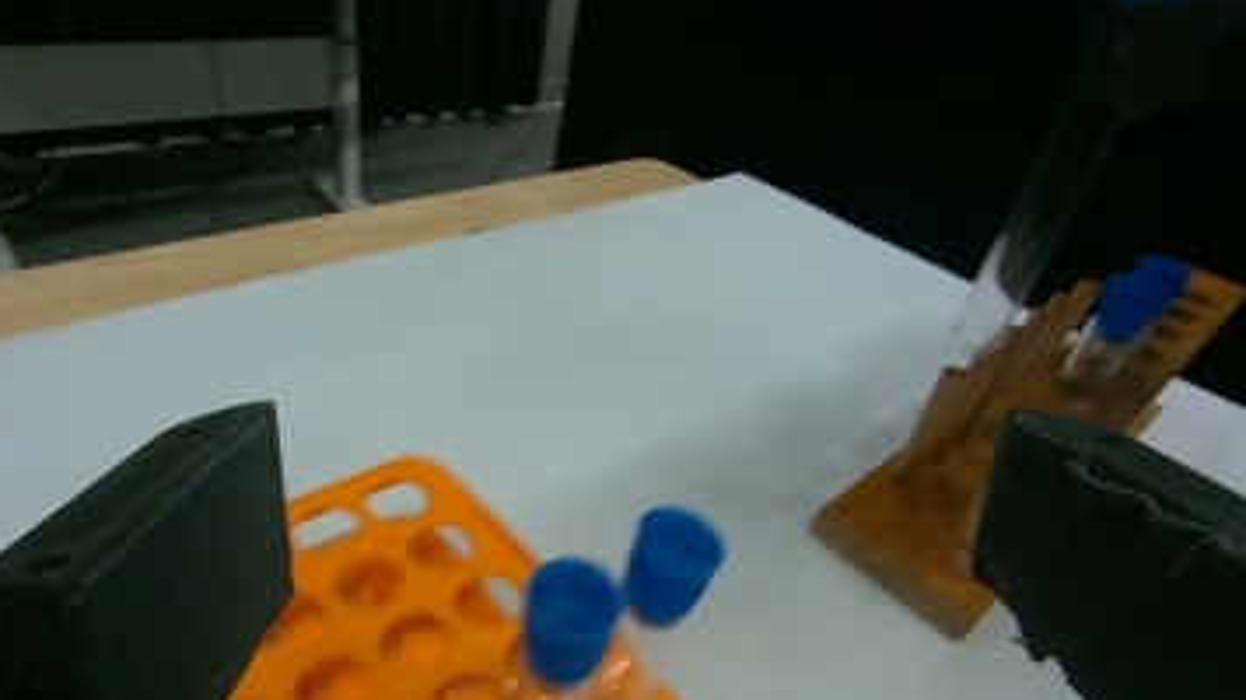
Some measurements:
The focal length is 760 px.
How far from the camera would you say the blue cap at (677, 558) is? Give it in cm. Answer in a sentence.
The blue cap at (677, 558) sits 13.3 cm from the camera.
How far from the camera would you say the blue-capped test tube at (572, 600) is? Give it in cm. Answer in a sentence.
The blue-capped test tube at (572, 600) sits 12.3 cm from the camera.
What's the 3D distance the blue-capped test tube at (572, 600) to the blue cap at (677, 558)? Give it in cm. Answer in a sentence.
The distance of the blue-capped test tube at (572, 600) from the blue cap at (677, 558) is about 2.2 cm.
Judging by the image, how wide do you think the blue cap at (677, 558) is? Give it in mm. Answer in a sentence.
To grasp the blue cap at (677, 558), the gripper must open about 14 mm.
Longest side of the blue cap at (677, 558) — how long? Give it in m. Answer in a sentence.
Physically, the blue cap at (677, 558) is about 0.021 m in length.
